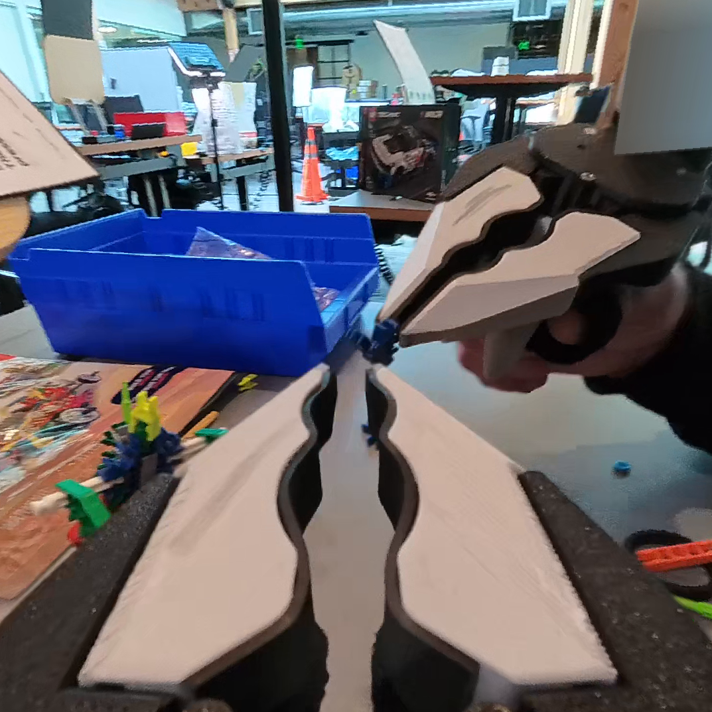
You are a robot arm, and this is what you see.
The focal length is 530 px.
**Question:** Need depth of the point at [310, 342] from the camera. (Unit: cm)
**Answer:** 44.5 centimeters.

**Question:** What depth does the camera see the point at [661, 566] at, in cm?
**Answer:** 25.1 centimeters.

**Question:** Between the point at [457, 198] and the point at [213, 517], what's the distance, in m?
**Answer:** 0.167 meters.

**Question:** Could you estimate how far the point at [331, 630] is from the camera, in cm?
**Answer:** 22.5 centimeters.

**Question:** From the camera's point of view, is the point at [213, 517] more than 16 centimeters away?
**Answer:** No.

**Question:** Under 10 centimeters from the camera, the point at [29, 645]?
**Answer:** Yes.

